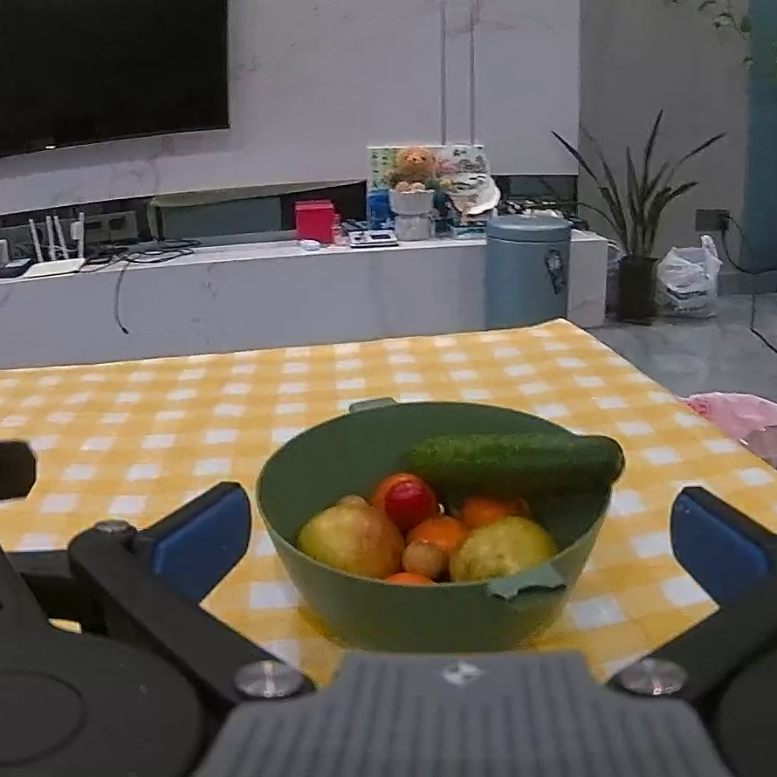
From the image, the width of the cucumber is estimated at 3.8 centimeters.
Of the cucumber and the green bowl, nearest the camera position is the cucumber.
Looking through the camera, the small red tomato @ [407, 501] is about 38.6 centimeters away.
